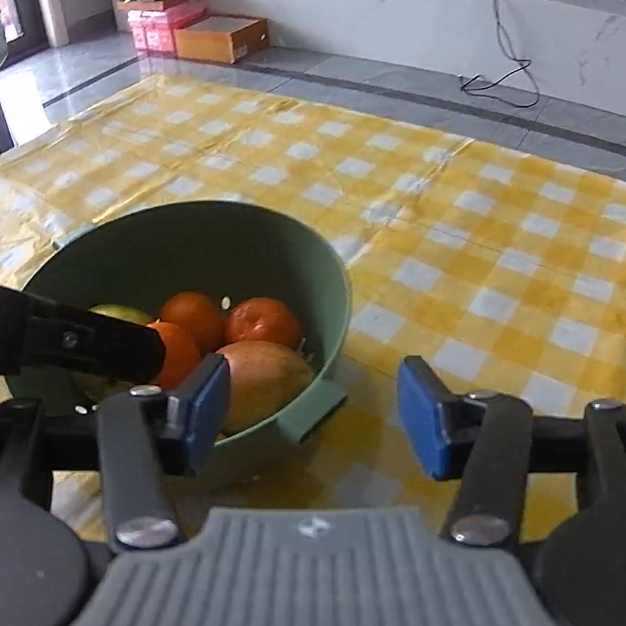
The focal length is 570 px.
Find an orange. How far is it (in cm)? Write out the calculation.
Location: (262, 319)
Endpoints: (228, 318), (299, 326)
Span in the image = √((299 - 228)² + (326 - 318)²) = 71 px
Physical span ≈ 4.3 cm
Depth = focal length × physical span / span in the image = 570 × 4.3 / 71 = 34.5 cm
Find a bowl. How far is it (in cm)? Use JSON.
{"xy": [220, 250], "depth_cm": 37.7}
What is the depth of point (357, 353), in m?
0.359
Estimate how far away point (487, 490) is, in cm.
6.6
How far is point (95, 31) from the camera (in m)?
2.624
